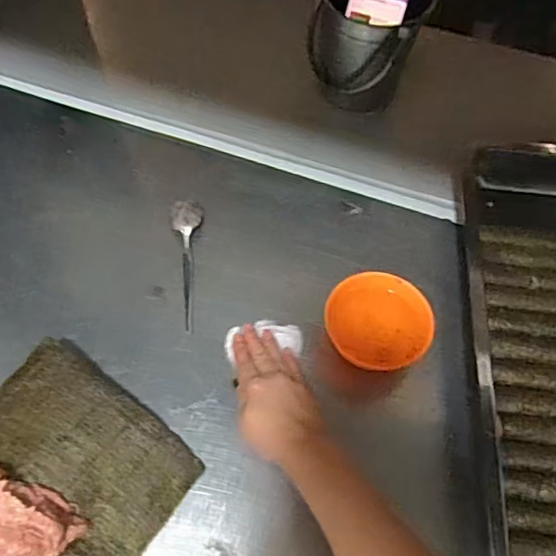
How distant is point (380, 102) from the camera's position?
802 mm

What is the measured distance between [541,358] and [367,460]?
0.207 meters

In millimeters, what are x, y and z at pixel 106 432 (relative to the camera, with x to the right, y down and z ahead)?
(-156, 140, 485)

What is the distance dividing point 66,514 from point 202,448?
139mm

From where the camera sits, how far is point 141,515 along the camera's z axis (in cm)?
46.4

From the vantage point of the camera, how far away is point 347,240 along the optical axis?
688 millimetres

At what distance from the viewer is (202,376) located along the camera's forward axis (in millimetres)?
562

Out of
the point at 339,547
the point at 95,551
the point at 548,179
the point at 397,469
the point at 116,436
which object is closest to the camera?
the point at 339,547

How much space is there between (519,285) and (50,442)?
497 mm

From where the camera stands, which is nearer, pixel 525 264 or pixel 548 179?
pixel 525 264

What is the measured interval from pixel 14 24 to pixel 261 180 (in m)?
0.453

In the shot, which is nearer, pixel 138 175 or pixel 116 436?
pixel 116 436

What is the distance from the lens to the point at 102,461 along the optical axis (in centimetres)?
47.1

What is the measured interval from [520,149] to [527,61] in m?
0.112

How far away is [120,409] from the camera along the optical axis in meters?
0.502

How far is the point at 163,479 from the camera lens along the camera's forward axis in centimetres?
49.0

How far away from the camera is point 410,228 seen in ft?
2.278

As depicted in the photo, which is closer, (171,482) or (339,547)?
(339,547)

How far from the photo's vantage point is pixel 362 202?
2.310 ft

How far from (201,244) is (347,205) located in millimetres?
188

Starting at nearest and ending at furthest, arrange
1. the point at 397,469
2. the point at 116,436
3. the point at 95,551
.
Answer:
the point at 95,551
the point at 116,436
the point at 397,469

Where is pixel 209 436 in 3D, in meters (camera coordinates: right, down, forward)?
(-0.067, 0.154, 0.526)

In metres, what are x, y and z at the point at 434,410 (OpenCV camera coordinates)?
(0.165, 0.141, 0.589)
